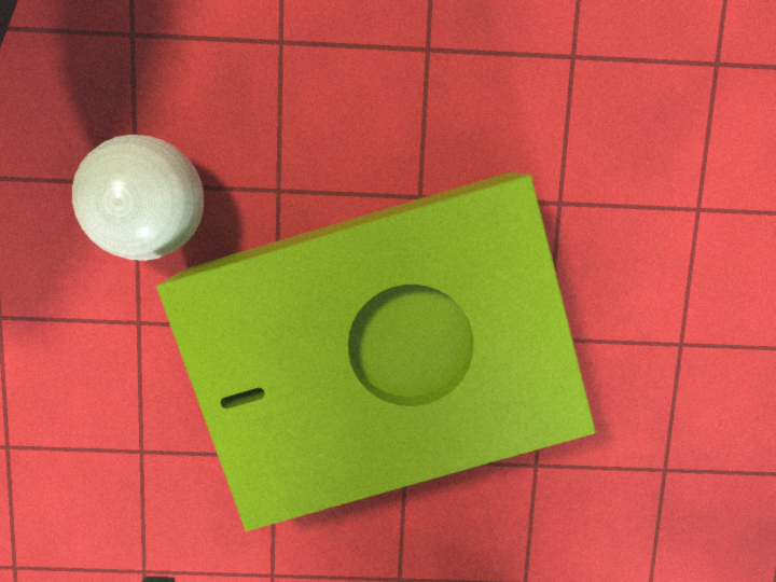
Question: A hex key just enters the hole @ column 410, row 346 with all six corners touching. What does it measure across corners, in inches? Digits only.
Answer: 1.7

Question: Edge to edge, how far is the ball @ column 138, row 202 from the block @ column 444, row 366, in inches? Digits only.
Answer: 0.3

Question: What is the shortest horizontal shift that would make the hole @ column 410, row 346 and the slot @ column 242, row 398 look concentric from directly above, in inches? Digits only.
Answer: 2.4

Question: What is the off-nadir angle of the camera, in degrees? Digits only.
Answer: 11

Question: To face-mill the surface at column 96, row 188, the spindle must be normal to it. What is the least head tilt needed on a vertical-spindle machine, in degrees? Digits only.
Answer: 23

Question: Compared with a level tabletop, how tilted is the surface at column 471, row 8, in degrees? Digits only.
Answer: 0

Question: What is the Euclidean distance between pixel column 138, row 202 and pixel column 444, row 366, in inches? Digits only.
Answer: 4.6

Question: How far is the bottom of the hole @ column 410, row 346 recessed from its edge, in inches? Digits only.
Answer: 0.4

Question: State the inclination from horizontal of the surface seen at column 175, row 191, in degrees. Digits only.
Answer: 50

